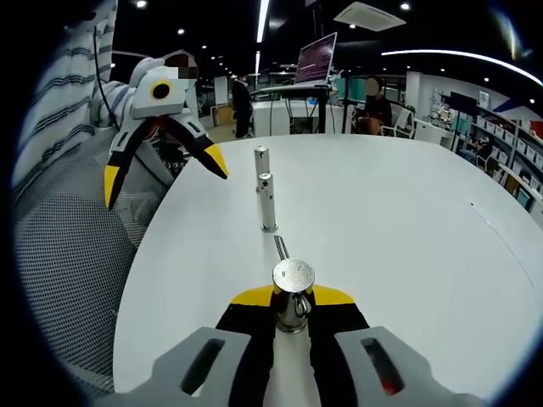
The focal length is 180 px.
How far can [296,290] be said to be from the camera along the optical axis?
0.087 metres

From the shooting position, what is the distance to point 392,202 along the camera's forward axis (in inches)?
9.29

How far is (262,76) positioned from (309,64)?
512.9 cm

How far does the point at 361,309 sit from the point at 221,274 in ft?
0.407

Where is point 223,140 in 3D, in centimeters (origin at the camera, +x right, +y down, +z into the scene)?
(-132.4, -148.5, 362.1)

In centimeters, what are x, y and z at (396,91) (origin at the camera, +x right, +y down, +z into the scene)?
(354.2, -363.2, 393.7)

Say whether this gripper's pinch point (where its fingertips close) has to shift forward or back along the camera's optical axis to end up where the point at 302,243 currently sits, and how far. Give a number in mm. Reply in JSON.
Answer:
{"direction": "forward", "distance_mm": 54}

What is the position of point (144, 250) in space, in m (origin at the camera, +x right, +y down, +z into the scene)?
(-0.169, 0.052, 0.166)

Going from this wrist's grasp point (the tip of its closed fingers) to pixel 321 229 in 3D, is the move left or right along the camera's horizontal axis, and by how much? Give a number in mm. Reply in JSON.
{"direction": "right", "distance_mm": 39}

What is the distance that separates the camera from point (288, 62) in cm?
417.4

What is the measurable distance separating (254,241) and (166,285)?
10.3cm

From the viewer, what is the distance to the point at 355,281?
0.456ft

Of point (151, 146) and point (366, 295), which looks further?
point (151, 146)

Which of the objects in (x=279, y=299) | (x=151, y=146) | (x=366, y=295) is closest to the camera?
(x=279, y=299)

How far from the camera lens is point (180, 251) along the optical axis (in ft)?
0.555

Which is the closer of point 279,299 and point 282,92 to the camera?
point 279,299

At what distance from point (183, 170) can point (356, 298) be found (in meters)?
0.407

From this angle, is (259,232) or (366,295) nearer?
(366,295)

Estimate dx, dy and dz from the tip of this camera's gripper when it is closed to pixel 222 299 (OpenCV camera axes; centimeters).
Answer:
(-5.4, 1.4, 0.3)

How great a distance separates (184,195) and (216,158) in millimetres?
108

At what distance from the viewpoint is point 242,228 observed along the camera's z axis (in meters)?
0.200

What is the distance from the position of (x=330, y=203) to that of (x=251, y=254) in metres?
0.128

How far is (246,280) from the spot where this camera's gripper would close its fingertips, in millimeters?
41

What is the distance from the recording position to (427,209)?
0.217 metres

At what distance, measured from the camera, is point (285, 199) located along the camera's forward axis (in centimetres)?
24.6

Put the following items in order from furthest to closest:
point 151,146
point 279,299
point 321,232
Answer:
point 151,146 → point 321,232 → point 279,299

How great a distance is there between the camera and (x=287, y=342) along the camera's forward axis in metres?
0.100
